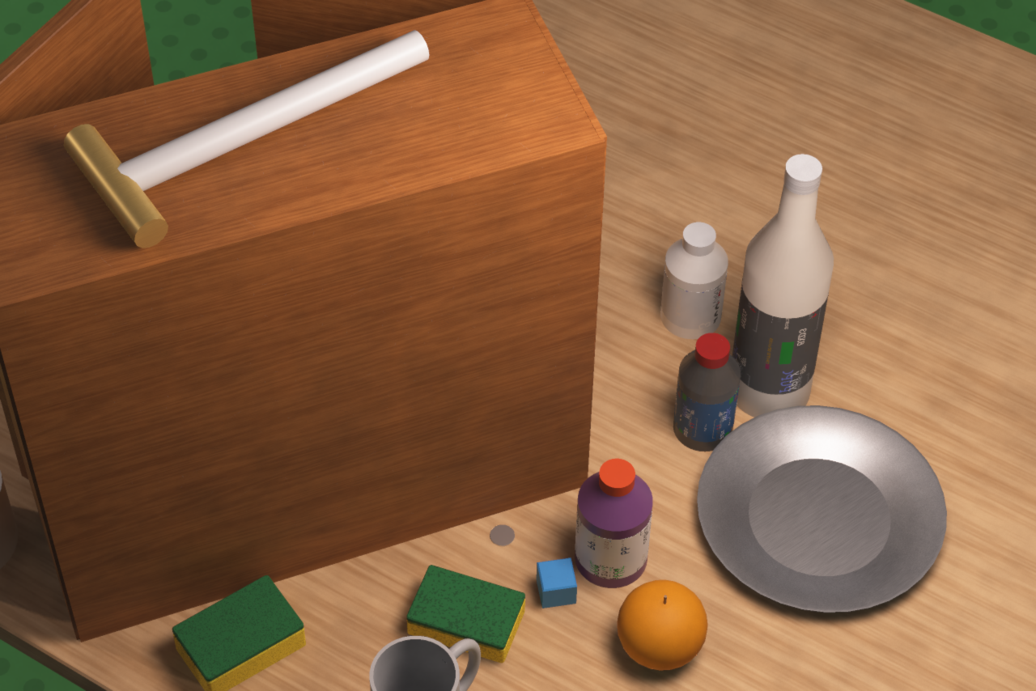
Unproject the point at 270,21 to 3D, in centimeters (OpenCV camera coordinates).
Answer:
(-20.5, -26.9, 191.0)

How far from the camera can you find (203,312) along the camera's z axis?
66.58 inches

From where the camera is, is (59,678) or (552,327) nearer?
(552,327)

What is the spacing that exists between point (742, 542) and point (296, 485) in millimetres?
401

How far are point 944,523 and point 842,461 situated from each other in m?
0.113

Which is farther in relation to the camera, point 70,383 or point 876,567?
point 876,567

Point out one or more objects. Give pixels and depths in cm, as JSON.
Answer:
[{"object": "sponge", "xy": [466, 612], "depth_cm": 194.8}, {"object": "coin", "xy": [502, 535], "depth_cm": 202.8}]

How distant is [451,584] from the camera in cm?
196.5

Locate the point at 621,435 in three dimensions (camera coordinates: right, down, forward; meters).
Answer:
(0.094, 0.082, 2.098)

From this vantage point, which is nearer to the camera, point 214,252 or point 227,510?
point 214,252

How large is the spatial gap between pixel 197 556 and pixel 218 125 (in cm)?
41.9

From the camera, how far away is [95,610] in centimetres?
193.1

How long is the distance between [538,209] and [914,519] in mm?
511

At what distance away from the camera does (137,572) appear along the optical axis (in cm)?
191.2

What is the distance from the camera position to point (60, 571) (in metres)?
1.877

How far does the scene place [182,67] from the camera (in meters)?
3.688

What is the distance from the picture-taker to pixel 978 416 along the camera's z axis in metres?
2.115

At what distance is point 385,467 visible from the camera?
1927 millimetres
